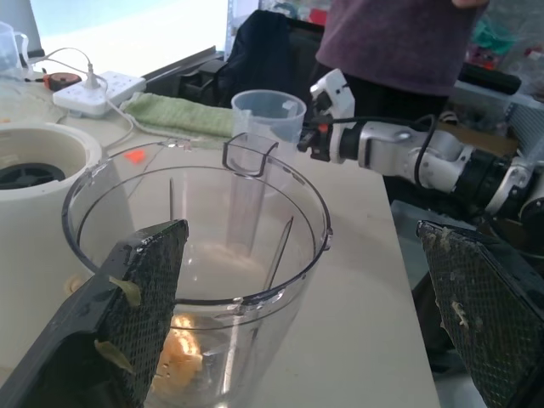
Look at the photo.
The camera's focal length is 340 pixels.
Which is at a greater distance from the camera, the spot at column 457, row 178 or the spot at column 232, row 201?
A. the spot at column 232, row 201 B. the spot at column 457, row 178
B.
Can you tell how far the spot at column 326, row 223 is from the camera?
A. 17.0cm B. 29.8cm
A.
Depth estimate for the spot at column 250, row 166, please.
A. 22.3cm B. 11.9cm
A.
How long would a straight line from the spot at column 232, row 201 to the spot at column 348, row 122 be?
A. 9.7cm B. 37.6cm C. 15.2cm D. 23.9cm
D.
Would you say the spot at column 348, row 122 lies more than 60cm from where the camera is?
A. No B. Yes
A.
For this image, determine the depth of the spot at column 514, row 363.
A. 3.1cm B. 6.2cm C. 12.6cm
B.
please estimate depth for the spot at column 172, row 246
A. 6.1cm B. 18.4cm C. 8.8cm D. 12.7cm
C.
Let me check the distance from the spot at column 250, row 166 to the spot at column 457, row 178.
A. 15.3cm B. 25.3cm C. 69.5cm D. 42.0cm
B.
